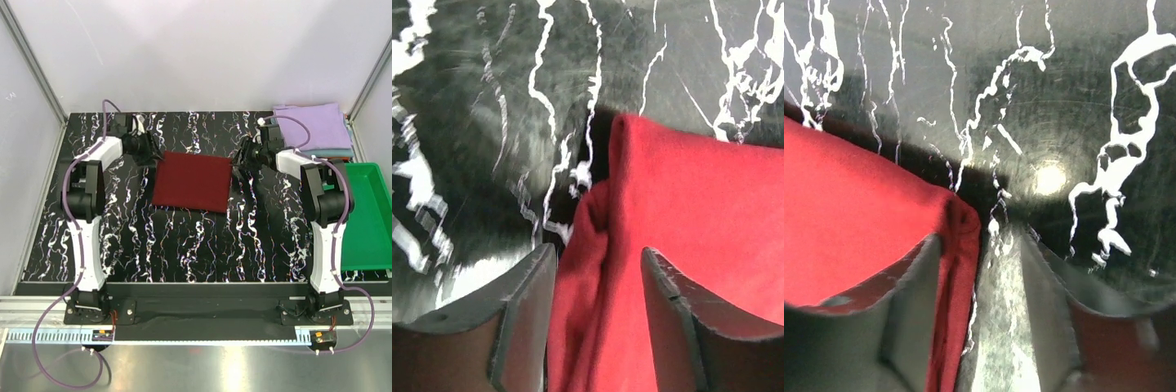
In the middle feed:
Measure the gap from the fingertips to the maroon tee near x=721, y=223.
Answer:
7.7 centimeters away.
